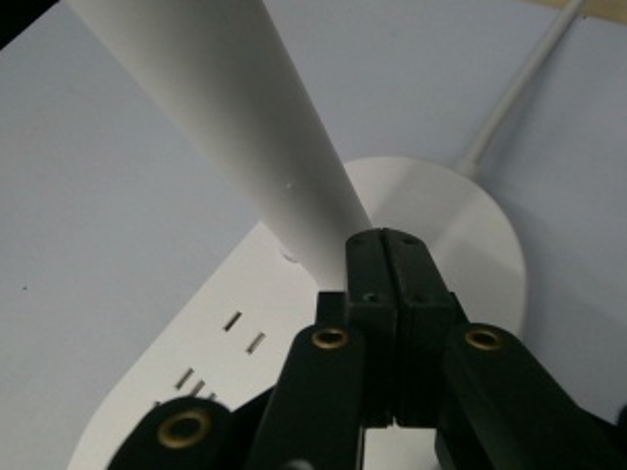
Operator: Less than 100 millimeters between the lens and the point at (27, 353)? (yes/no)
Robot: no
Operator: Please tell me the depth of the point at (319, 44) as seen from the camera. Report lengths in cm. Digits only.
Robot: 25.1
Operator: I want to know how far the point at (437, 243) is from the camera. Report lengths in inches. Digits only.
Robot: 5.5
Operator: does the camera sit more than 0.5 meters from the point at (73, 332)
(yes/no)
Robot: no
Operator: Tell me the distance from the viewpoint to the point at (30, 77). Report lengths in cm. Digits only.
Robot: 35.1
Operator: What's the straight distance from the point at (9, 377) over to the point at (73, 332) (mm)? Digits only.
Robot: 38
